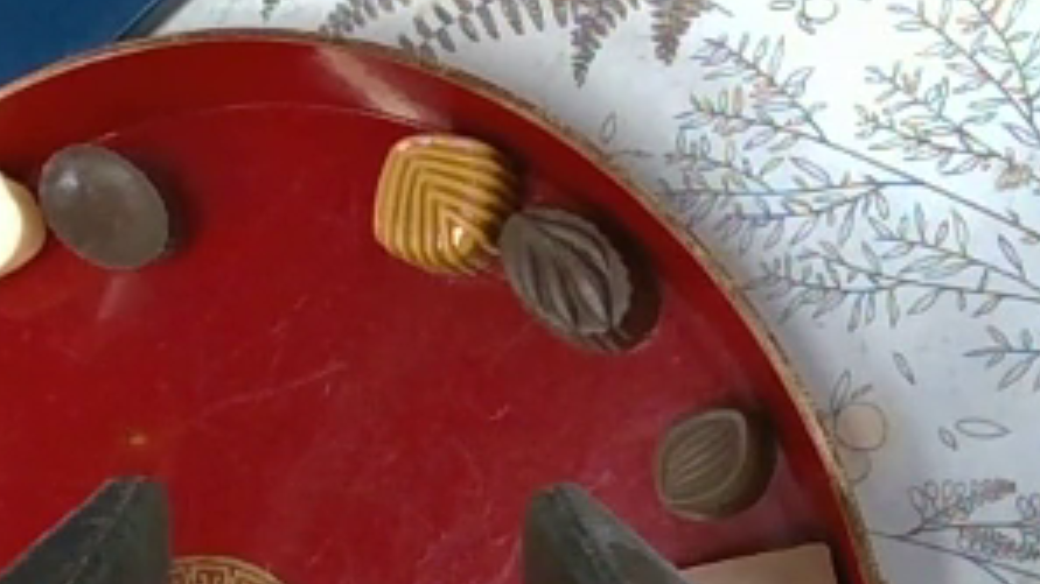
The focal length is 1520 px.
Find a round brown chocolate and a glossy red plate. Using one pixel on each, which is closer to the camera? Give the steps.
Round brown chocolate: pixel (569, 271), depth ≈ 30.3 cm
Glossy red plate: pixel (351, 403), depth ≈ 33.4 cm
Depths: 30.3 < 33.4
Closer to the camera: round brown chocolate
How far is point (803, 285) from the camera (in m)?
0.301
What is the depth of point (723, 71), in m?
0.313
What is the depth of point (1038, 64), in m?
0.288
